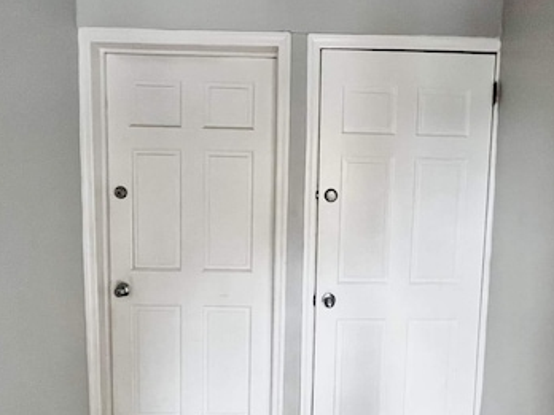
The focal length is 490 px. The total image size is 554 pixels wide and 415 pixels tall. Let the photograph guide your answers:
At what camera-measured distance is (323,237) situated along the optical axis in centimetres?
223

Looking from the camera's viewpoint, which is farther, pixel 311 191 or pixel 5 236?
pixel 311 191

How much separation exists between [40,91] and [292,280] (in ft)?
4.13

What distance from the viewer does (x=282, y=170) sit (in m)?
2.21

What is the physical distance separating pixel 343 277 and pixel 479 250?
25.7 inches

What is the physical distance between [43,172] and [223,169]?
75 cm

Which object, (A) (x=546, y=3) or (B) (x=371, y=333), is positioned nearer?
(A) (x=546, y=3)

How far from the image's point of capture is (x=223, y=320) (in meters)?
2.37

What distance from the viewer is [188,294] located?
237cm

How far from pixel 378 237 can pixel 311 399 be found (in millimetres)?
824

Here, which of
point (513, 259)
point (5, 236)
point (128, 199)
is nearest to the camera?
point (5, 236)

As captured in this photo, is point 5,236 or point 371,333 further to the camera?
point 371,333

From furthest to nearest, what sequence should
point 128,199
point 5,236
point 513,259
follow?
1. point 128,199
2. point 513,259
3. point 5,236

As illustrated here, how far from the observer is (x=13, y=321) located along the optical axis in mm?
1701

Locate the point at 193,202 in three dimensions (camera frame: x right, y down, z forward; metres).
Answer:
(-0.39, -0.02, 2.34)

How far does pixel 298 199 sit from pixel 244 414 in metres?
1.10

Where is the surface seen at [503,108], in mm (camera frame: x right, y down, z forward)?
(1007, -434, 2129)

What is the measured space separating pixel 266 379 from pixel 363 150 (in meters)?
1.20

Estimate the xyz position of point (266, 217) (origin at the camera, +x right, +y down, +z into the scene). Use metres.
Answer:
(-0.04, 0.05, 2.33)

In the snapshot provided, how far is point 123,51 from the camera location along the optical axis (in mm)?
2299

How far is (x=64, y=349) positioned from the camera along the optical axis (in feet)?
6.74

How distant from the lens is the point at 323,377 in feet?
7.44

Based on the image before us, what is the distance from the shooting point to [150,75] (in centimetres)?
231
